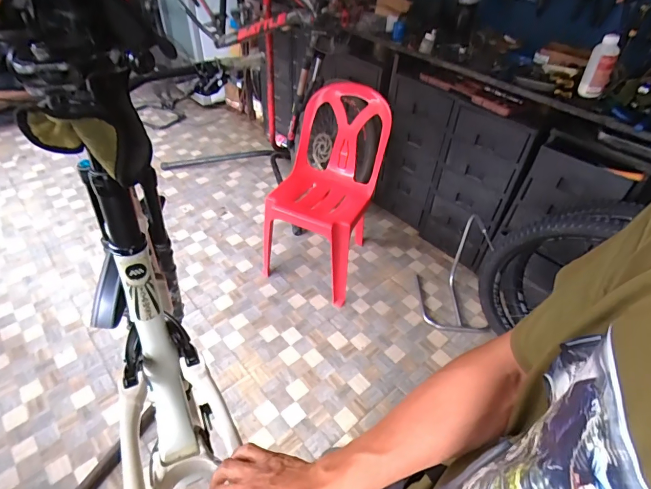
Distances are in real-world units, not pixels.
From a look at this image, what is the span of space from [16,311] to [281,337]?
43.41 inches

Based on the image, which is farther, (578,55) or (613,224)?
(578,55)

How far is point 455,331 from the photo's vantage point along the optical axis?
1.653 metres

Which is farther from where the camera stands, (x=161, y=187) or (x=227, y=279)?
(x=161, y=187)

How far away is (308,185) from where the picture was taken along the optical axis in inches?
67.06

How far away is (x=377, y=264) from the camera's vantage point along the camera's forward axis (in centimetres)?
199.4

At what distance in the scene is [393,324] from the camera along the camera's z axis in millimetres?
1697

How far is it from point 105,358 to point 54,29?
1.407 metres

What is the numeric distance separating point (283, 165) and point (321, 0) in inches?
49.00

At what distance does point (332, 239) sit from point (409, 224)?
867 mm

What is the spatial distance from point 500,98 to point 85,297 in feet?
6.258

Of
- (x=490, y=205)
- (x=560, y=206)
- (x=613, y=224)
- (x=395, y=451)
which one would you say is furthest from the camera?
(x=490, y=205)

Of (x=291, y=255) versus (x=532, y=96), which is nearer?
(x=532, y=96)

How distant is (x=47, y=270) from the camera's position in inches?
70.16

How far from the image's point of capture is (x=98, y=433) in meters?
1.305

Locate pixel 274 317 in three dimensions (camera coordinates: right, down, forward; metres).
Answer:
(-0.222, 0.315, 1.706)

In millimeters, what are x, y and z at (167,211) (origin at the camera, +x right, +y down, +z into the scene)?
(-882, -185, 2197)

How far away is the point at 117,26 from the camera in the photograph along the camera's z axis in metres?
0.365

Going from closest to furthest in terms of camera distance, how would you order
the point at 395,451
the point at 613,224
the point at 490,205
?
1. the point at 395,451
2. the point at 613,224
3. the point at 490,205

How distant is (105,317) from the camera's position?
3.113 ft

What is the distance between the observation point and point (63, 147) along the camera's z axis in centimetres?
39.8

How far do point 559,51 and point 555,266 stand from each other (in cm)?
85.3

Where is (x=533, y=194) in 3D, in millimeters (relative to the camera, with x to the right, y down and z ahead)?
(829, -197, 1562)
